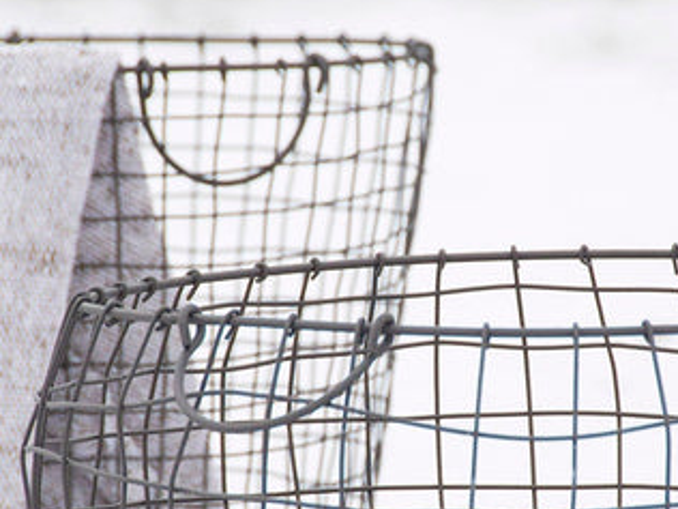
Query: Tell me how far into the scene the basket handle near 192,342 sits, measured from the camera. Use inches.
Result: 40
